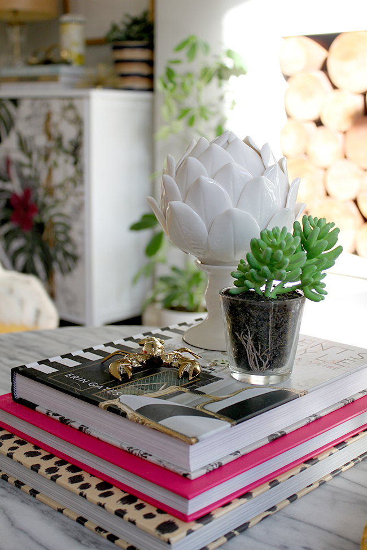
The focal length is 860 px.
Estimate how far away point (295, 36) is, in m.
1.92
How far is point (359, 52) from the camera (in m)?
1.77
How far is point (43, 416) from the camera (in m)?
0.81
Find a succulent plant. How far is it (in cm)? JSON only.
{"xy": [289, 260], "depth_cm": 76.4}
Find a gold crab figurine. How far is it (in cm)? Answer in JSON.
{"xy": [157, 355], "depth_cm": 82.8}
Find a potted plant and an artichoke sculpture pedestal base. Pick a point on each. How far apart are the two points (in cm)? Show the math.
Potted plant: at (182, 118), depth ≈ 234.5 cm
Artichoke sculpture pedestal base: at (214, 317), depth ≈ 93.3 cm
Difference across the image ≈ 47.5 cm
Depth difference = 234.5 − 93.3 = 141.2 cm
Straight-line distance = √(difference across the image² + depth difference²) = √(47.5² + 141.2²) = 149.0 cm
